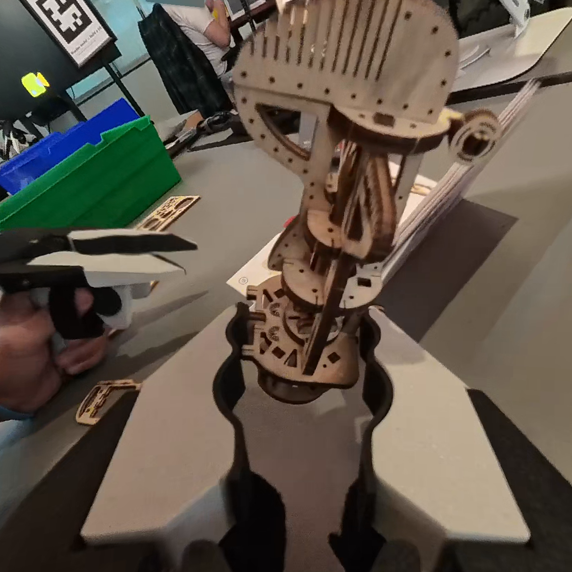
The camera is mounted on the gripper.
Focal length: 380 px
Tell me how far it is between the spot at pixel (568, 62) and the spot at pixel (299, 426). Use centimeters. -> 41.6 centimeters.
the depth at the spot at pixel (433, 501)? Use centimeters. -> 6.0 centimeters.
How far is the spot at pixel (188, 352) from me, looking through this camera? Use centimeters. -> 10.7 centimeters.
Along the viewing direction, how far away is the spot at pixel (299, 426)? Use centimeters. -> 19.8 centimeters.
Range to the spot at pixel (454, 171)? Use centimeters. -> 18.6 centimeters.
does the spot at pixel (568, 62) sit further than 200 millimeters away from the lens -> Yes.
